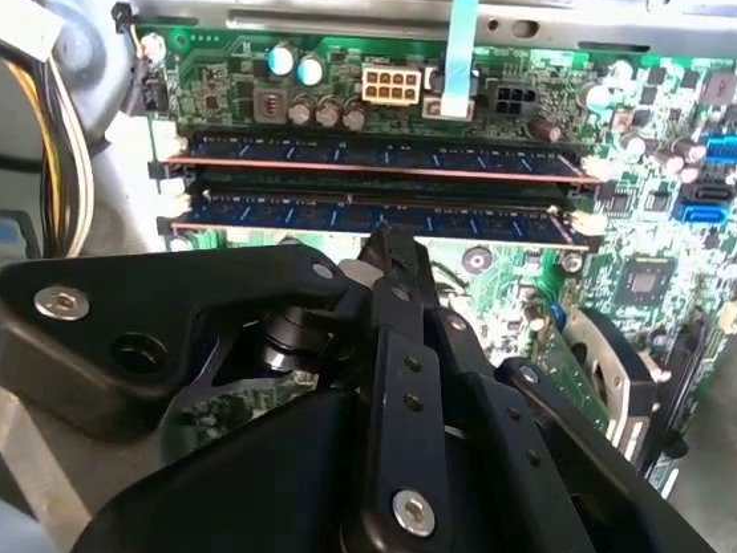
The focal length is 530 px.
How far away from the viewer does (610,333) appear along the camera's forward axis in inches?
7.09

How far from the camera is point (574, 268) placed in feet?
0.70

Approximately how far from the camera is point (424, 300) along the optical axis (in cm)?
12.8

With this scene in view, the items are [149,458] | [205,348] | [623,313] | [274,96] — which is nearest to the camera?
[149,458]

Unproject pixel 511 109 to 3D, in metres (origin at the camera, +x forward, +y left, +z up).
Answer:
(0.175, -0.048, 0.056)

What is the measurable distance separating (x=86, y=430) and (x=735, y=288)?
245 millimetres

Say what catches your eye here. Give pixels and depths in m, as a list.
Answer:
- motherboard (647, 234): 0.207 m

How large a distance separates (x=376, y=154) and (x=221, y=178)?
58 mm

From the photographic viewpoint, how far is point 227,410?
25.0 centimetres

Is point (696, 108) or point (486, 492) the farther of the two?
point (696, 108)

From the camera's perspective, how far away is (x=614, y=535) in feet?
0.28

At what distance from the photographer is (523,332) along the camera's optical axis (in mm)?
230

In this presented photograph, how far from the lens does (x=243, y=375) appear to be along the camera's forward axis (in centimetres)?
10.1

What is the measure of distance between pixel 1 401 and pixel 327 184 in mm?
139

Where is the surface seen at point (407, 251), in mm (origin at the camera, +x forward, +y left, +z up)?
(147, -11, 7)

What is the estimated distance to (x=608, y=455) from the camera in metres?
0.10

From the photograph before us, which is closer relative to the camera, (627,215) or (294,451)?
(294,451)

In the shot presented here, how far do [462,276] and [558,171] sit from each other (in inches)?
2.51
